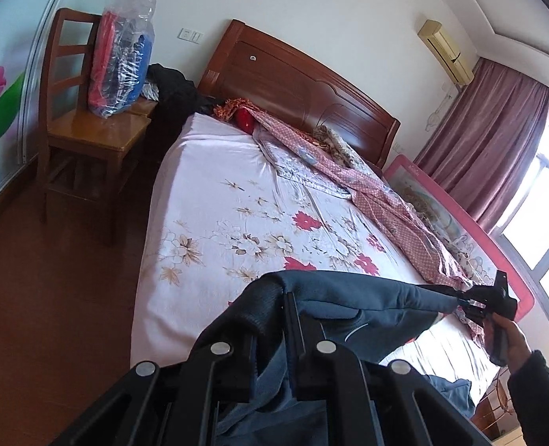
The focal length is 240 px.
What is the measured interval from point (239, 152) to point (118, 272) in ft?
2.174

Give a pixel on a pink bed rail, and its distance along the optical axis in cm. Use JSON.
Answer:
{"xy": [470, 228], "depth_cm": 130.0}

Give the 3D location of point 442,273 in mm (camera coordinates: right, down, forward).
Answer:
(714, 196, 834)

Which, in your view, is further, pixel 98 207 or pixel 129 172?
pixel 129 172

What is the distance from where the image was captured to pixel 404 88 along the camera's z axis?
5.964ft

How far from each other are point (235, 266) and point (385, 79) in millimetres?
2179

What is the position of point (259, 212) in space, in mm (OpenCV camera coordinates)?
(-38, -27, 621)

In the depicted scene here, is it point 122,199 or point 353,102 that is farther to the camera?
point 353,102

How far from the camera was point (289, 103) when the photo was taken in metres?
1.660

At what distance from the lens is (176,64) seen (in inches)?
51.37

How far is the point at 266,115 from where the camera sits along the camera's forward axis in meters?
1.251

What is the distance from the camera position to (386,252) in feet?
2.884

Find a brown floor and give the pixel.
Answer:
(40, 293)

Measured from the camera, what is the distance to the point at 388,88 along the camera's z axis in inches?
70.62

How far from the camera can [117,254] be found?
816 millimetres

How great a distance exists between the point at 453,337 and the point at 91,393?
3.949ft

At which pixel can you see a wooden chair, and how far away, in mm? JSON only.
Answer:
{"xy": [87, 127], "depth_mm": 609}

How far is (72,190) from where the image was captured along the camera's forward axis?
2.162 ft

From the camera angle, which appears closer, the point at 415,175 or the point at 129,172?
the point at 129,172

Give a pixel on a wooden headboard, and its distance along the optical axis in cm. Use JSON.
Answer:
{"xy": [308, 88], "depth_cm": 163.1}

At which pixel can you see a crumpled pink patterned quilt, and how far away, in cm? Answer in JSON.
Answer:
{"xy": [387, 198], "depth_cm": 116.9}

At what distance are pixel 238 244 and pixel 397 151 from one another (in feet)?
7.788
